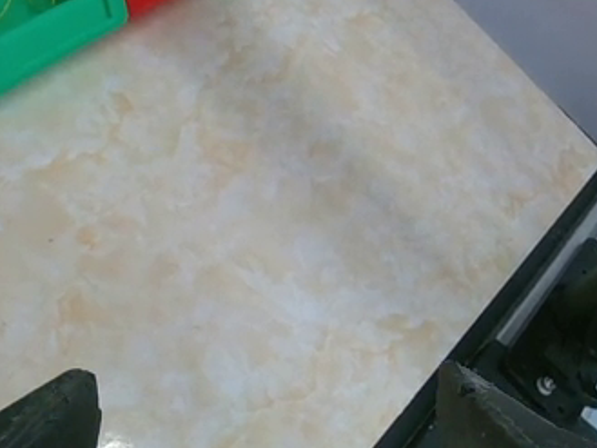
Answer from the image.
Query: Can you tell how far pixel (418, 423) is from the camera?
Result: 0.456 metres.
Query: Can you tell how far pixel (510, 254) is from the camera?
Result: 0.591 metres.
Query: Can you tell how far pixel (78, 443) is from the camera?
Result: 0.128 metres.
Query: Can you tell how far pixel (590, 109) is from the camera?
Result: 0.812 metres.
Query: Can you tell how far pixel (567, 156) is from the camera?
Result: 0.714 metres.
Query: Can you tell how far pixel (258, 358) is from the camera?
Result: 0.424 metres.
